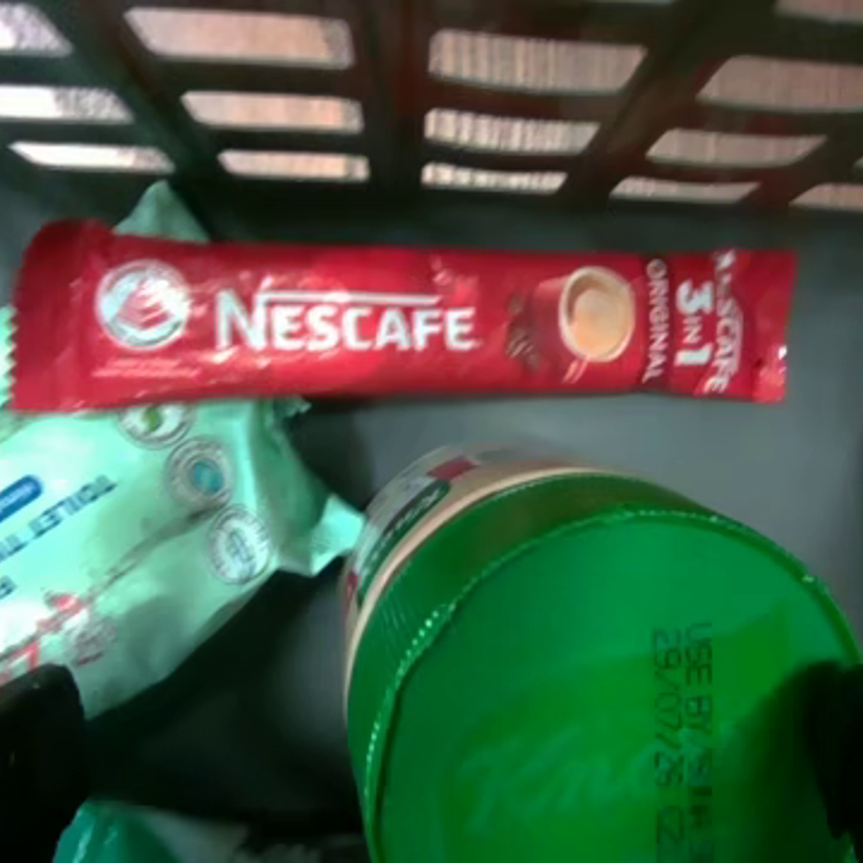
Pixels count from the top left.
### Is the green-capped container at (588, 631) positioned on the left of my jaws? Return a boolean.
false

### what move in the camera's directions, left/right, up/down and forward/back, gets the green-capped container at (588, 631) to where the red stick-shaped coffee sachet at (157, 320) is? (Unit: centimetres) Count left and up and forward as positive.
6.6, 4.2, 4.3

